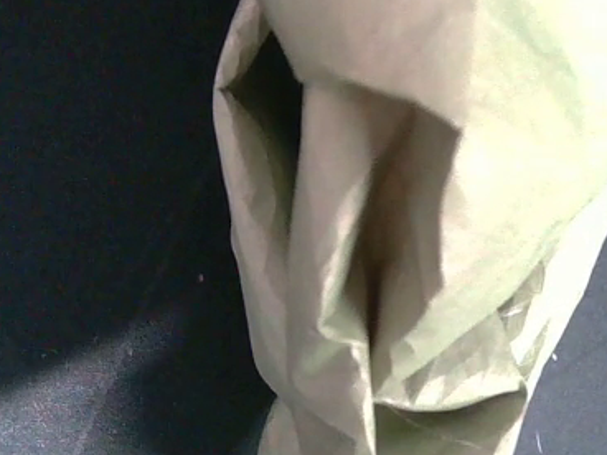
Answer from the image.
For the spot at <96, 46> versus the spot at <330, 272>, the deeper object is the spot at <96, 46>.
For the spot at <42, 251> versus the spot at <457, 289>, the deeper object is the spot at <42, 251>.
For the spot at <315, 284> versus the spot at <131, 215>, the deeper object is the spot at <131, 215>.
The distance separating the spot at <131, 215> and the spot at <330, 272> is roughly 62mm.
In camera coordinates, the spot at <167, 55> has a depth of 112mm.
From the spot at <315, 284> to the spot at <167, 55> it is 65mm.
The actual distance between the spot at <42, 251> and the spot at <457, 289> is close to 74mm.
